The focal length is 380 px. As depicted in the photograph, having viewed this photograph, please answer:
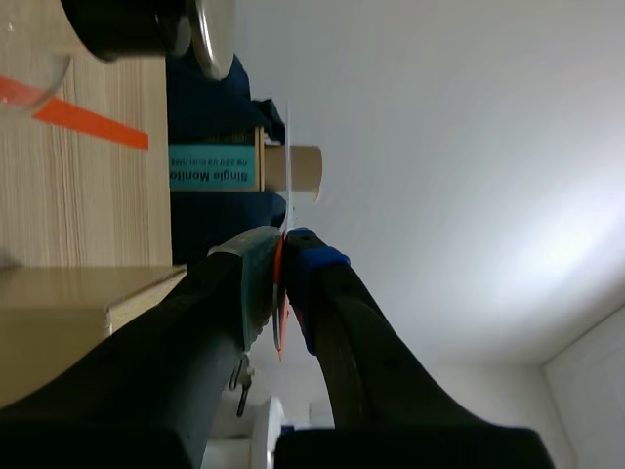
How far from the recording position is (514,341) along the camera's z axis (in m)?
2.168

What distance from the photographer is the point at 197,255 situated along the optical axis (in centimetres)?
56.6

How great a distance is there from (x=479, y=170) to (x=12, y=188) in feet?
3.797

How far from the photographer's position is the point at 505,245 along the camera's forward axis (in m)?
1.458

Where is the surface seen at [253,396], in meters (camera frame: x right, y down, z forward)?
(-0.443, 1.108, 2.576)

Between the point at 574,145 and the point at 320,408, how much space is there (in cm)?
214.9

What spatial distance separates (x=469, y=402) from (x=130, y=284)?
109.16 inches

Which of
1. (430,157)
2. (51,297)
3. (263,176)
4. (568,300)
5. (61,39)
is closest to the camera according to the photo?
(61,39)

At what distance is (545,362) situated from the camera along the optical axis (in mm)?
2406

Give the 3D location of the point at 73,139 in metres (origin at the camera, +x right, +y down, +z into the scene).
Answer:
(-0.191, -0.073, 0.294)

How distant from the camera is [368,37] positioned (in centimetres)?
85.6

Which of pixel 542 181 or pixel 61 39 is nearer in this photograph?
pixel 61 39

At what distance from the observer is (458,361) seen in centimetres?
244.4

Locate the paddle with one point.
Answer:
(279, 293)

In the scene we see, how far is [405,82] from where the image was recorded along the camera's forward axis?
3.085ft

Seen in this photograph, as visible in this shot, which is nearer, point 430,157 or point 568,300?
point 430,157

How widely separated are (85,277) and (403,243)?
1343 millimetres

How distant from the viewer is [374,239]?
57.66 inches
